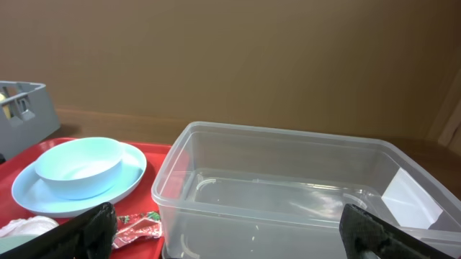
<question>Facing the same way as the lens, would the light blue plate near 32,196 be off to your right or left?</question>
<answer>left</answer>
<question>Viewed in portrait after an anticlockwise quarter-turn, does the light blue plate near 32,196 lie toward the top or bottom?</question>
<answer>bottom</answer>
